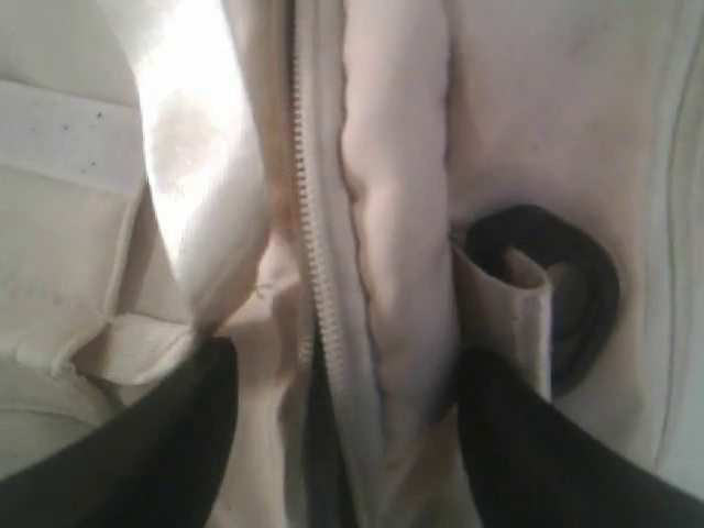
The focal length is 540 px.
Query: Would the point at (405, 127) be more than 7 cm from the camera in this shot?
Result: yep
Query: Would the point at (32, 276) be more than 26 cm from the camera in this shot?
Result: nope
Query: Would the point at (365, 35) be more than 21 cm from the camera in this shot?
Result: nope
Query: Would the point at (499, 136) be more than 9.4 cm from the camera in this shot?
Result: yep
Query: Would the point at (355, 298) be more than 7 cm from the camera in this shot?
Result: yep
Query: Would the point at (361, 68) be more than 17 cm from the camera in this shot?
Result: nope
